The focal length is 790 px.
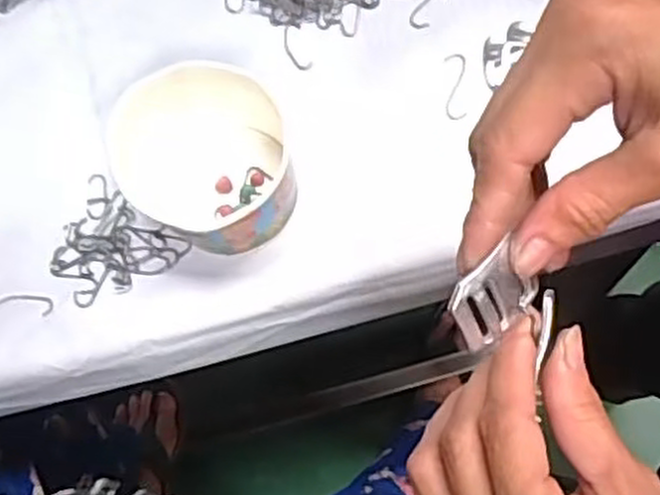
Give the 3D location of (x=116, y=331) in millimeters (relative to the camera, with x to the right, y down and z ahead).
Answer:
(-123, 51, 481)

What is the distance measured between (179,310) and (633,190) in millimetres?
315

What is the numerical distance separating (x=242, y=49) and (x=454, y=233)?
181 millimetres

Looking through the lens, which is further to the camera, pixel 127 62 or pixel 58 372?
pixel 127 62

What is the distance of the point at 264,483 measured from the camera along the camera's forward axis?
4.014 ft

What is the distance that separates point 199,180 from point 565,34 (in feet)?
1.01

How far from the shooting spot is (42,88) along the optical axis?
0.53m

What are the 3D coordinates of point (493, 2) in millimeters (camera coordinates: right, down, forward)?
(105, -154, 506)

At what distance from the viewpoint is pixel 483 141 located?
0.23 meters

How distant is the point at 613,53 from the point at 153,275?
1.108ft

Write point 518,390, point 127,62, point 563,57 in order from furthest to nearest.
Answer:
point 127,62 → point 518,390 → point 563,57

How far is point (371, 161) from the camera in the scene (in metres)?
0.49

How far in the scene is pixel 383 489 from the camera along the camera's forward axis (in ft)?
2.76

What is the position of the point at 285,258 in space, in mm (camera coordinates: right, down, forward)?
(-25, 7, 477)

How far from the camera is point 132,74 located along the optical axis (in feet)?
1.74

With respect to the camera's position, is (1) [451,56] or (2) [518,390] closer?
(2) [518,390]

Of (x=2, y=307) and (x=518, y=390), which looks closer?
(x=518, y=390)

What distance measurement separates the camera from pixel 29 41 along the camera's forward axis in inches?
21.30

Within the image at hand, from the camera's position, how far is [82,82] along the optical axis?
528mm

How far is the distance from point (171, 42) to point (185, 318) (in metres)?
0.18

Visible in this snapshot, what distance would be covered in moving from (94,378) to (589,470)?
0.34 meters

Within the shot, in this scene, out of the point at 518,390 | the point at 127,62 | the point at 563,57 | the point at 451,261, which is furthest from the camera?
the point at 127,62

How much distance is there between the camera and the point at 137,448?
3.785ft
